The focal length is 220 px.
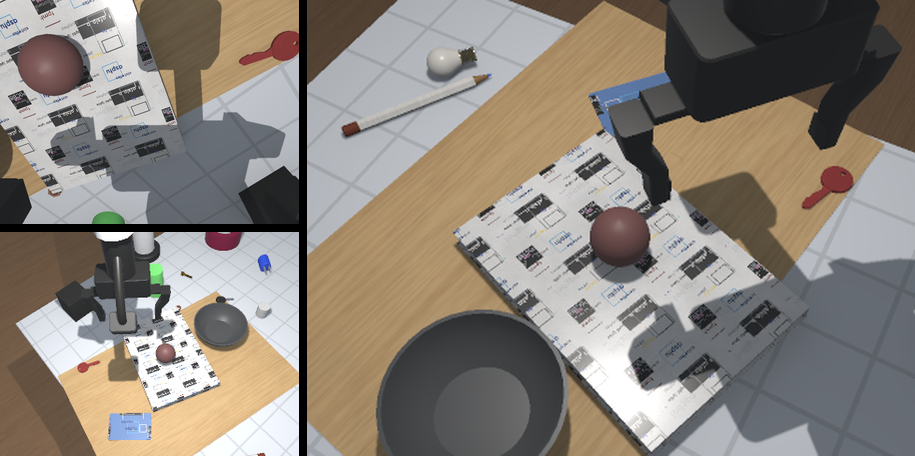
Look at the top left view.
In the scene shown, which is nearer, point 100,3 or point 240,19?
point 100,3

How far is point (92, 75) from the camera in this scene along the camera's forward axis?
18.1 cm

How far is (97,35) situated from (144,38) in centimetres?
3.6

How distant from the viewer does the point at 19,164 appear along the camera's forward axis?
0.237m

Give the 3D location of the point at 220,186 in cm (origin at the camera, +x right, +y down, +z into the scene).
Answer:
(8.3, 8.7, 25.6)

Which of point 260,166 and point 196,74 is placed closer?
point 196,74

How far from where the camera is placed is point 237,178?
0.252m

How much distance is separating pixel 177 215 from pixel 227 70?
0.615 ft

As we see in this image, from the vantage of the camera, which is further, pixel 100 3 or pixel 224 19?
pixel 224 19

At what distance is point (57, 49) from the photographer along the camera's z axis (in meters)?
0.139

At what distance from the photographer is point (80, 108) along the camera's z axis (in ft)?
0.634

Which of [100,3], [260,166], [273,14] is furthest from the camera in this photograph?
[260,166]

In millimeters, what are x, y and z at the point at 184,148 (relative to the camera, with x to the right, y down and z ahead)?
(34, 36, 213)

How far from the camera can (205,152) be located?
0.236m

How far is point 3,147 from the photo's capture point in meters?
0.228

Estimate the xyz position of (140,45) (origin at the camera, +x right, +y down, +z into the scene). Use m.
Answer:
(-0.007, -0.052, 0.172)

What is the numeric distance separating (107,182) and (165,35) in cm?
17.0

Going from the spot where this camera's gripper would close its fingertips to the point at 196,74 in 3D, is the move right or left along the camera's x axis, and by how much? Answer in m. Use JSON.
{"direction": "right", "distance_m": 0.044}

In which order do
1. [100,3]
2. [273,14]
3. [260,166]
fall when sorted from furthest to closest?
[260,166] > [273,14] > [100,3]

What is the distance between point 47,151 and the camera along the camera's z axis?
0.212m

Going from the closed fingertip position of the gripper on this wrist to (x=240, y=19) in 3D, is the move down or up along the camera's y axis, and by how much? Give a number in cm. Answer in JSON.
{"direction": "up", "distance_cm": 10.9}

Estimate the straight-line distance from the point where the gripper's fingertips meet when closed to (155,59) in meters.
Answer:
0.130

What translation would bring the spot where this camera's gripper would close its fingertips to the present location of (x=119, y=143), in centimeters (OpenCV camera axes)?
(-2.7, -0.3, 11.9)

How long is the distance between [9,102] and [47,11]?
0.085m

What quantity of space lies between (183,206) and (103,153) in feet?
0.415

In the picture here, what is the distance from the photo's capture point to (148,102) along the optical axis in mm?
192

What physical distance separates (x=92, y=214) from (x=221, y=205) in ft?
0.525
